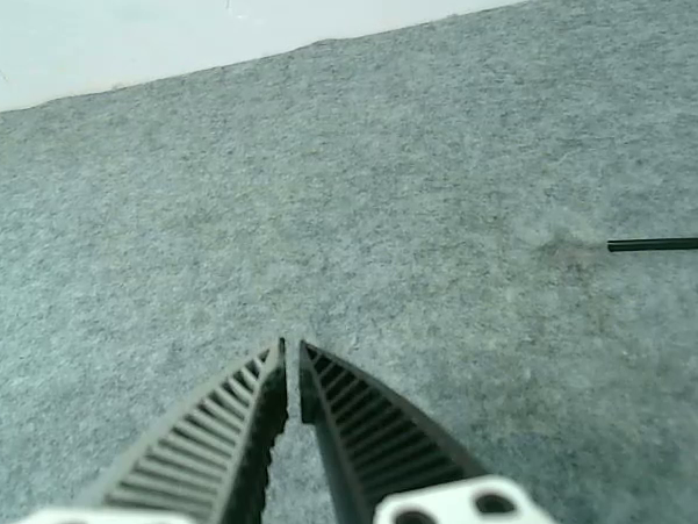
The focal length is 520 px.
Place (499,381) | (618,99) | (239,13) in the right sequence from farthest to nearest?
(239,13)
(618,99)
(499,381)

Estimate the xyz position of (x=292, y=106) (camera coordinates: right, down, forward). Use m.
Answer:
(-0.042, -0.116, 0.390)

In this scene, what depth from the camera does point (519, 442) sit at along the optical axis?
203 mm

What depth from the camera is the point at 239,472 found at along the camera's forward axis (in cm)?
8.5

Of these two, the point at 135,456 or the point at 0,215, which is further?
the point at 0,215

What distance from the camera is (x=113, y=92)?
0.476 meters

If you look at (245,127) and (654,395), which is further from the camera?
(245,127)

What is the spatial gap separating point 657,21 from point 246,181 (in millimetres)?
295

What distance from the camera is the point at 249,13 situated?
426 mm

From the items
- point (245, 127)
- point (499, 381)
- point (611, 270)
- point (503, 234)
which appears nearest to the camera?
point (499, 381)

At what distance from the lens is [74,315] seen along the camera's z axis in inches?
12.01

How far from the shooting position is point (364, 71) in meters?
0.399

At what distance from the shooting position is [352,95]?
0.381 m

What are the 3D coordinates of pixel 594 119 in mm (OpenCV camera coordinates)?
(143, -83, 308)

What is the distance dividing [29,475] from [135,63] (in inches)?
13.92

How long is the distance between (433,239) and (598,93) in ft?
0.481

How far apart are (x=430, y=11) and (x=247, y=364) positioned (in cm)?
38.5

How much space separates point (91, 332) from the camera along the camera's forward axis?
0.960 ft

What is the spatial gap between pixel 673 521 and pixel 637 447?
1.01 inches

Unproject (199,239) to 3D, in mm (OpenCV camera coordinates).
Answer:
(-92, -14, 321)

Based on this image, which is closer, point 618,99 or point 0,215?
point 618,99

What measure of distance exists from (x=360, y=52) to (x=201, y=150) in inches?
5.85

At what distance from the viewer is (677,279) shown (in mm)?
232
